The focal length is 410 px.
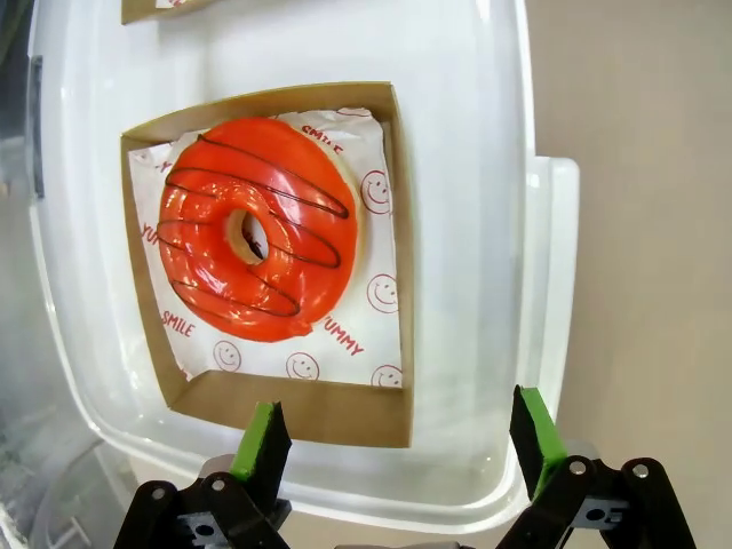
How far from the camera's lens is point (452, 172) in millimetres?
158

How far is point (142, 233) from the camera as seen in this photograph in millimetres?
180

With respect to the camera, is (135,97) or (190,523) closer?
(190,523)

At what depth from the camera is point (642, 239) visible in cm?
14.8

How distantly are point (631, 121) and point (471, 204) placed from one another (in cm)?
7.9

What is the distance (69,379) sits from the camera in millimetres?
241

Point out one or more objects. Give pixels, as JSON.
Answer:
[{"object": "donut", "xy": [256, 229]}]

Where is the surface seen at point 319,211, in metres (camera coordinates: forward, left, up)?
(0.143, 0.016, 0.024)

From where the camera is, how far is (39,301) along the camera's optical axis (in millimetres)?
219

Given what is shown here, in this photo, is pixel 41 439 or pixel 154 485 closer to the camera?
pixel 154 485

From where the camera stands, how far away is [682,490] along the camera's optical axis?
16.8cm

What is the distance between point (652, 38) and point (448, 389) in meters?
0.183

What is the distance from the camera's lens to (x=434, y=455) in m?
0.194

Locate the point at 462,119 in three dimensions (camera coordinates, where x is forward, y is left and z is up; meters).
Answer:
(0.152, -0.038, 0.063)

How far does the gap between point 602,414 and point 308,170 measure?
0.172 metres

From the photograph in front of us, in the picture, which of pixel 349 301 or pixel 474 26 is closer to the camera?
pixel 474 26

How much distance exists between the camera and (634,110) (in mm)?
135

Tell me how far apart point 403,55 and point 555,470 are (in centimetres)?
15.6
